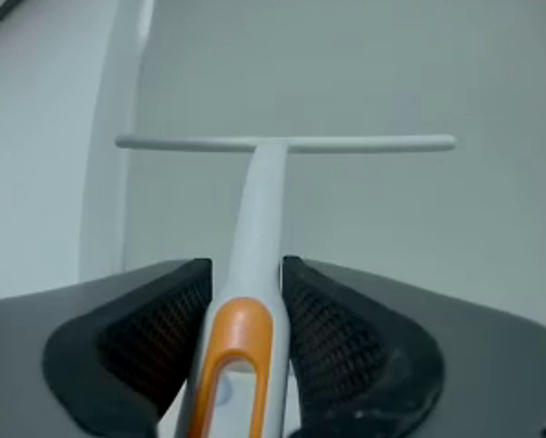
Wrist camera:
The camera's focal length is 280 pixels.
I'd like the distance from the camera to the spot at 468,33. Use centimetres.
The spot at 468,33 sits about 54.8 cm away.

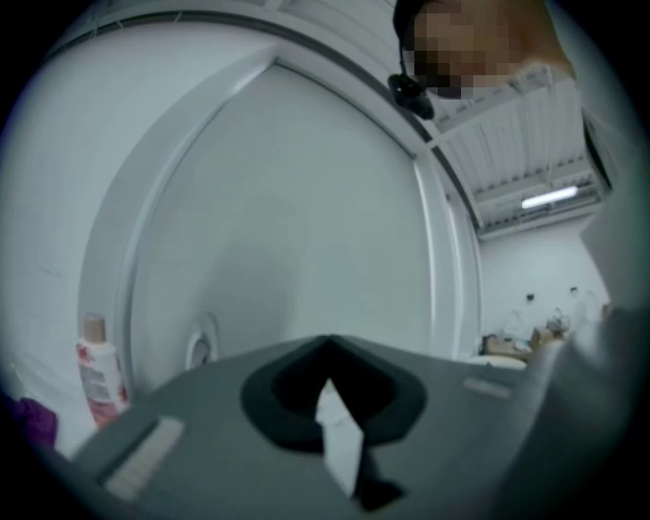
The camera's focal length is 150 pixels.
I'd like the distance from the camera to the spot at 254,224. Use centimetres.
The spot at 254,224 sits about 39.1 cm away.

